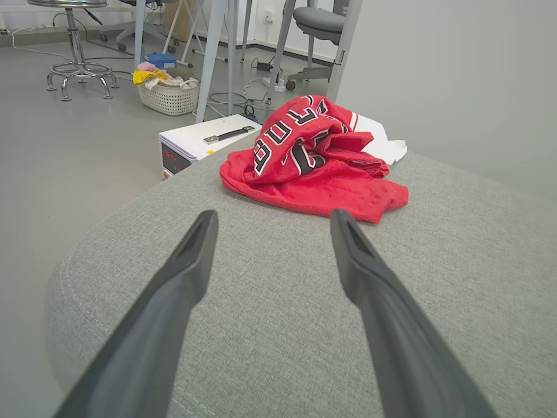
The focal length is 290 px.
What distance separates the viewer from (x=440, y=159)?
720mm

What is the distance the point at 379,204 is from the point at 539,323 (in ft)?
0.537

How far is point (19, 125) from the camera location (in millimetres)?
1094

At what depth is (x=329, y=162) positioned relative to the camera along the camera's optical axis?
1.128 feet

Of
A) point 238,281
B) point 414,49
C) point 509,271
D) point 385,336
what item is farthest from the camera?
point 414,49

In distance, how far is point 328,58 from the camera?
269.2 cm

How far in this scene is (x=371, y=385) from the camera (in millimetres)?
196

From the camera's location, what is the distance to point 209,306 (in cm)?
22.4

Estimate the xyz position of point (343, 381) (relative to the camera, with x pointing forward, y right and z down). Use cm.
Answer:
(19.6, 4.4, 11.7)

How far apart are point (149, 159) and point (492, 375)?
1.086m

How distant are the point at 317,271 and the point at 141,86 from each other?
138.6 cm

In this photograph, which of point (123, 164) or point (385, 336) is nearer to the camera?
point (385, 336)

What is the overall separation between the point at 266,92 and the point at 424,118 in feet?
4.635

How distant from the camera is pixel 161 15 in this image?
96.63 inches

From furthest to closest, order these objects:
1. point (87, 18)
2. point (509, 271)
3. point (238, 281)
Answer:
point (87, 18), point (509, 271), point (238, 281)

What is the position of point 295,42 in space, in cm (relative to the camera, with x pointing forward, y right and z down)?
(296.4, 17.8, -178.7)

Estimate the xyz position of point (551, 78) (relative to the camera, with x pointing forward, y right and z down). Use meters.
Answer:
(0.543, 0.529, -0.253)

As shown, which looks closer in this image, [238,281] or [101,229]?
[238,281]

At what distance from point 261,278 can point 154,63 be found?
154.0 cm

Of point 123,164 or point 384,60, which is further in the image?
point 123,164

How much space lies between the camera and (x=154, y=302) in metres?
0.068

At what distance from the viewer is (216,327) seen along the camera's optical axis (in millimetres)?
214

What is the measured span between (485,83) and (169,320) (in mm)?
764
